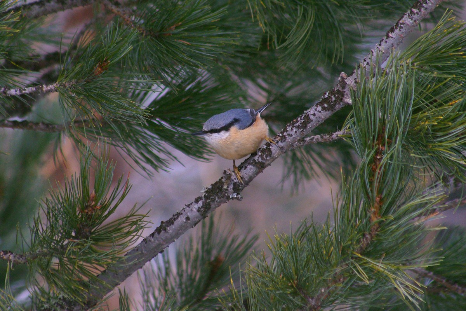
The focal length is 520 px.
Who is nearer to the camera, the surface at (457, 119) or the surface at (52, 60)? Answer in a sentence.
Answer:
The nearer one is the surface at (457, 119).
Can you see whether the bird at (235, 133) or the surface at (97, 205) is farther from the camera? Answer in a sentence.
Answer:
It would be the bird at (235, 133).
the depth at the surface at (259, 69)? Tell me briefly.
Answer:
Close to 73.9 cm.
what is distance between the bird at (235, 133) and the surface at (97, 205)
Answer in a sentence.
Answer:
It comes to 21.7 cm.
